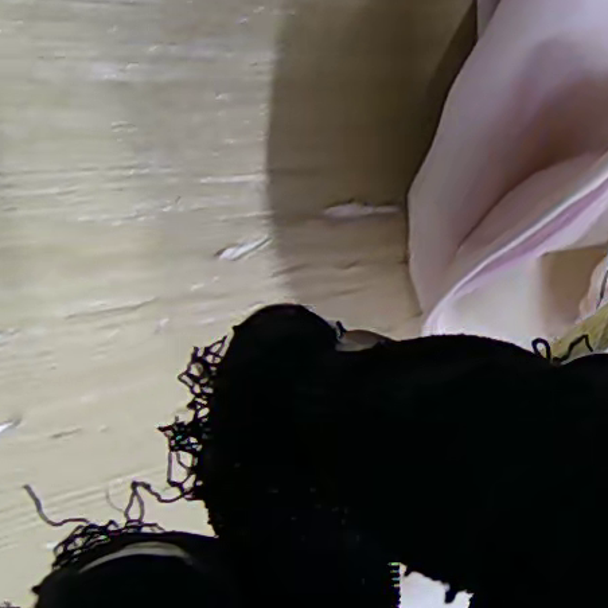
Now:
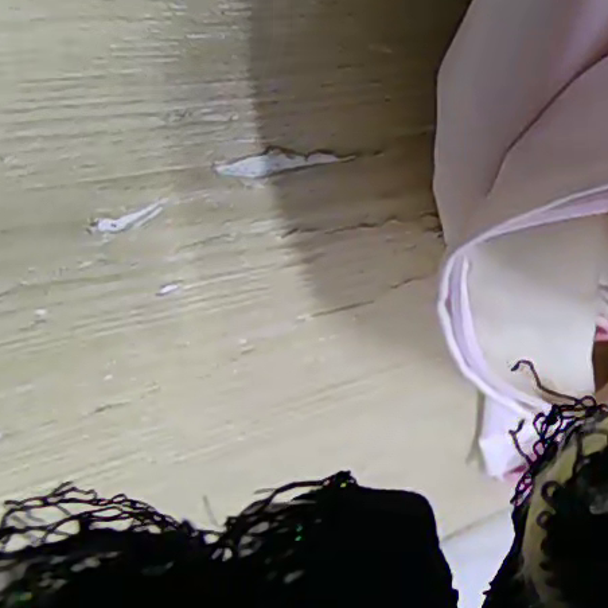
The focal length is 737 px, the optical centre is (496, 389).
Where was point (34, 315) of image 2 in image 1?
[158, 323]
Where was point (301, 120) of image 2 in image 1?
[377, 179]
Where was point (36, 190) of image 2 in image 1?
[191, 223]
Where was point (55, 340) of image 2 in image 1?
[166, 346]
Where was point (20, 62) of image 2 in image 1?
[210, 131]
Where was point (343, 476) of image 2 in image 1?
hidden
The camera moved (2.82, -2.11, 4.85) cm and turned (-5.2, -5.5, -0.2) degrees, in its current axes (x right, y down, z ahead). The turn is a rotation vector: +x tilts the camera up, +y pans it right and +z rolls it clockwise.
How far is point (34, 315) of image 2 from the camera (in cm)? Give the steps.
Match in image 1: (158, 323)
Lens distortion: small
Without the rotation = (158, 323) rotated by (5.2, 5.5, 0.2) degrees = (237, 258)
Parallax in x = 237 - 34 = 203 px
Pixels from centre = 237 - 496 = -259 px
Depth = (focal length * move right - pixels from centre * move ahead) / parallax = (737 * 2.82 - (-259) * 4.85) / 203 = (2078.34 - (-1256.15)) / 203 = 3334.49 / 203 = 16.4 cm
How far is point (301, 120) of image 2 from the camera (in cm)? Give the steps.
Match in image 1: (377, 179)
Lens distortion: small
Without the rotation = (377, 179) rotated by (5.2, 5.5, 0.2) degrees = (447, 107)
Parallax in x = 447 - 301 = 146 px
Pixels from centre = 447 - 496 = -49 px
Depth = (focal length * move right - pixels from centre * move ahead) / parallax = (737 * 2.82 - (-49) * 4.85) / 146 = (2078.34 - (-237.65)) / 146 = 2315.99 / 146 = 15.9 cm
